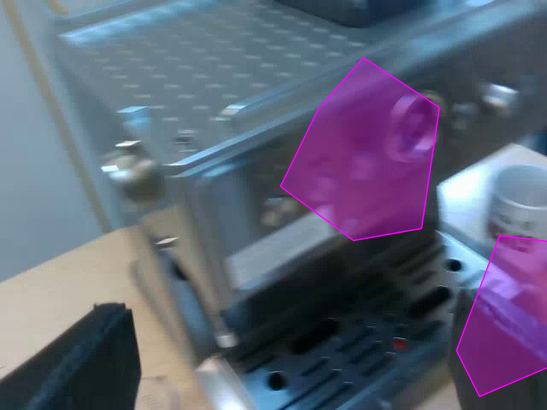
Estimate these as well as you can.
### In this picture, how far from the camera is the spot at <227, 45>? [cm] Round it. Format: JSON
{"result_cm": 34}

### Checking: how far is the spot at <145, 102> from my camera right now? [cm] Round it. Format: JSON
{"result_cm": 29}

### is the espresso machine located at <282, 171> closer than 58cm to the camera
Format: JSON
{"result": true}

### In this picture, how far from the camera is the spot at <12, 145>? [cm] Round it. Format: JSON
{"result_cm": 91}

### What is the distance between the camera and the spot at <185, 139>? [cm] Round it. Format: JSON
{"result_cm": 26}

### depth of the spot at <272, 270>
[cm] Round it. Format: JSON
{"result_cm": 29}

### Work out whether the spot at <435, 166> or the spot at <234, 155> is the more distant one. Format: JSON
{"result": "spot at <435, 166>"}

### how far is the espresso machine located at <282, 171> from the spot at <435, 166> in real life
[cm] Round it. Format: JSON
{"result_cm": 12}

